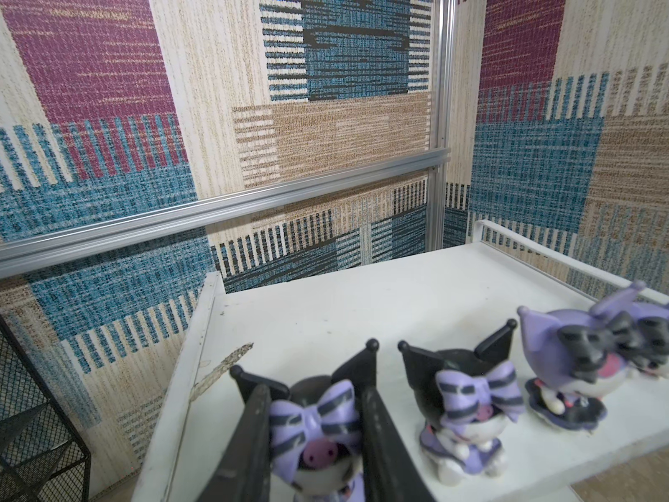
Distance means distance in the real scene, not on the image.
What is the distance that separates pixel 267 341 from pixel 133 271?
12.40 inches

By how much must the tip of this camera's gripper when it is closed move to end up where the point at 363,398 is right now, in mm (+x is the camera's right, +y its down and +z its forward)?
(12, -5, -5)

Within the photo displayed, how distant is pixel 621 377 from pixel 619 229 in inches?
20.62

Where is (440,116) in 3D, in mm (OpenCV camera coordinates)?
(247, -295, 656)

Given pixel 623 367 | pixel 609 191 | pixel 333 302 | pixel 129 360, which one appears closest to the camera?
pixel 623 367

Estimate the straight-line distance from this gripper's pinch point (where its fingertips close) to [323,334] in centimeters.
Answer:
11.3

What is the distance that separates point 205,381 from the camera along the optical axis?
178 mm

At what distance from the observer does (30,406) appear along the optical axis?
1.118 feet

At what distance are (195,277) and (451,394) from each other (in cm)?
44.8

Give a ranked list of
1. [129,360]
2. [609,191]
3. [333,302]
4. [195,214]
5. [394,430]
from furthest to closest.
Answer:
[609,191], [129,360], [195,214], [333,302], [394,430]

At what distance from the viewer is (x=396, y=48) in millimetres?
550

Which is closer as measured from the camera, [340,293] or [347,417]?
[347,417]

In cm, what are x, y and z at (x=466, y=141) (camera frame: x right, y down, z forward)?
(30.3, -23.7, 64.8)

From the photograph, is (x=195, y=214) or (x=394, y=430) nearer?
(x=394, y=430)

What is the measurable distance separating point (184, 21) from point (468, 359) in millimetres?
459

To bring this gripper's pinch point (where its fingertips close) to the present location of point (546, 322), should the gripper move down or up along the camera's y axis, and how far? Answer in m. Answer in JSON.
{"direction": "up", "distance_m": 0.020}

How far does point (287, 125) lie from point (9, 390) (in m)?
0.497

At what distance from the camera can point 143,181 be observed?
0.373 metres

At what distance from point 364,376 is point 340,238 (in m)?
0.526

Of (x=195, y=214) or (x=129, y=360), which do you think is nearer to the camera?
(x=195, y=214)

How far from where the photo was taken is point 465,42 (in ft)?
1.923

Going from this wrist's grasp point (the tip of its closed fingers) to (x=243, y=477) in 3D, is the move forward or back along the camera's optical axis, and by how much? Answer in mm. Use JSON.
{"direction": "back", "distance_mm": 39}

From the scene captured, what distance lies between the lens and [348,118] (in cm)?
53.2

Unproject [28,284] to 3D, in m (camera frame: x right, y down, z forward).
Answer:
(-0.379, 0.039, 0.338)

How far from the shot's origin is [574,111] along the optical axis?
481 mm

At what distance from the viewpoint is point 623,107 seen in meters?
0.435

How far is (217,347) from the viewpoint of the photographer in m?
0.205
